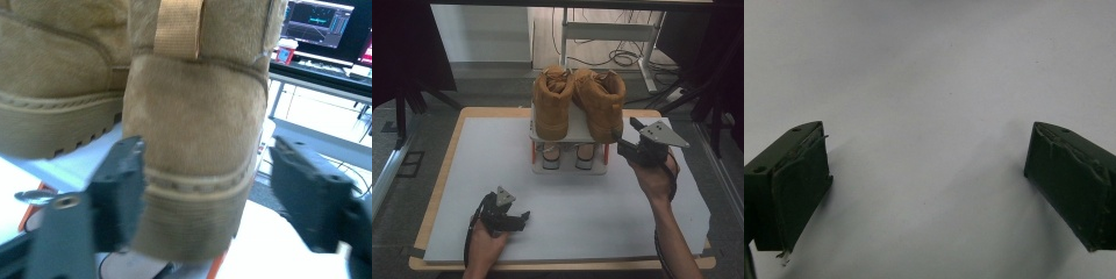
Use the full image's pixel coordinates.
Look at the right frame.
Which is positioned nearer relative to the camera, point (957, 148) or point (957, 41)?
point (957, 148)

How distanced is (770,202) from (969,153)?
2.94 inches

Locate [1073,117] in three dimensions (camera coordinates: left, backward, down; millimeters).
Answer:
(-65, -120, -10)

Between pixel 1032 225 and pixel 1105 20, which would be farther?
pixel 1105 20

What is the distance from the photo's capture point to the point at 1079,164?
71 millimetres

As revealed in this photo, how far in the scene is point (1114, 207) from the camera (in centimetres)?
6.5

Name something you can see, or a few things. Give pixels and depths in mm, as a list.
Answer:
- white board (927, 70): 126 mm

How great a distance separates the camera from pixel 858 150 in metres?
0.104

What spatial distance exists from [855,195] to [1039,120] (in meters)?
0.087

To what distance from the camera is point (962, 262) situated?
0.090 meters

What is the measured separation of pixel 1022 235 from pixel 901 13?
127 millimetres

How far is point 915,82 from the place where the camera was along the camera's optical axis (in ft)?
0.400

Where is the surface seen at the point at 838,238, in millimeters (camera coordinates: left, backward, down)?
(33, -89, 36)

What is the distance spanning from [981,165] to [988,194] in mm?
12

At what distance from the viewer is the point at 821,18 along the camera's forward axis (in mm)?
137

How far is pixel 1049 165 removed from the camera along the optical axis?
0.275 ft

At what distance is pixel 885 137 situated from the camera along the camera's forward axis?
0.108 metres

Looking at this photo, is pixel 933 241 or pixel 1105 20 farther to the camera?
pixel 1105 20
